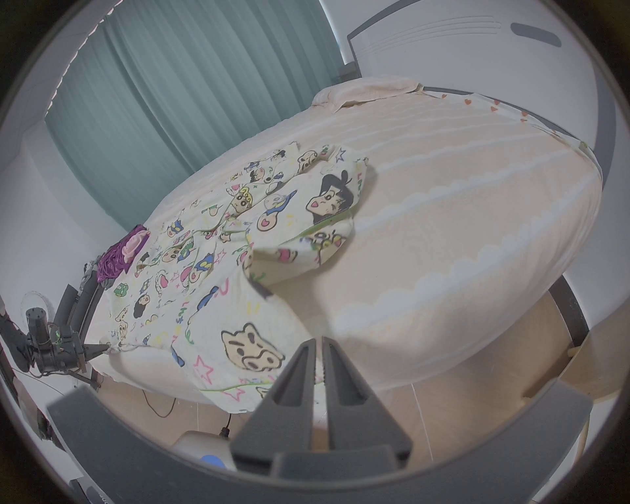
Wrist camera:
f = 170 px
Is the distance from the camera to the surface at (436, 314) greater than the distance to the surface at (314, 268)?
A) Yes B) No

B)

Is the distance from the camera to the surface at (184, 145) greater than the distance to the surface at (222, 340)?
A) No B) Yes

B)

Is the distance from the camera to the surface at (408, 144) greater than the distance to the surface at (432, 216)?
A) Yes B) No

A)

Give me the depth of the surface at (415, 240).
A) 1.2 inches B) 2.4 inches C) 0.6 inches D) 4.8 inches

D)

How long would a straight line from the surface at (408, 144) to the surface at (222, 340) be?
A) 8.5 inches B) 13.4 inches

B)

